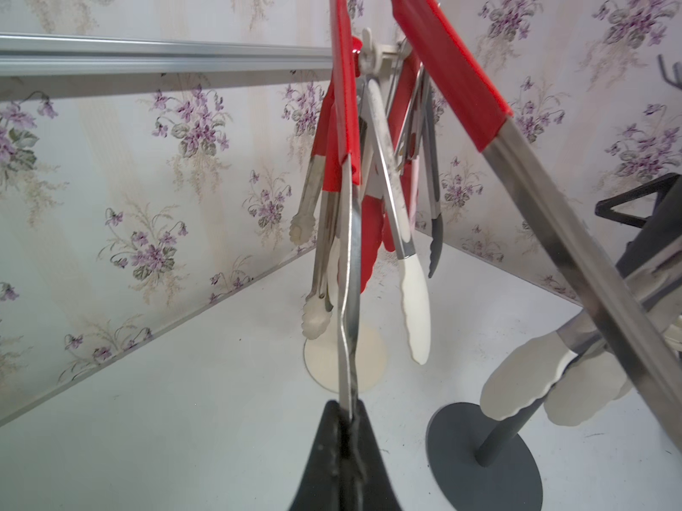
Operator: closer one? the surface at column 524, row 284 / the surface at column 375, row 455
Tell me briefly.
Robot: Looks like the surface at column 375, row 455.
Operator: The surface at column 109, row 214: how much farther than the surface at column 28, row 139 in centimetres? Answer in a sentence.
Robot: The surface at column 109, row 214 is 8.2 centimetres farther back.
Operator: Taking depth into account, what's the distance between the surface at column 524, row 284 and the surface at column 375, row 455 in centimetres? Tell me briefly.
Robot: ~72.9 centimetres
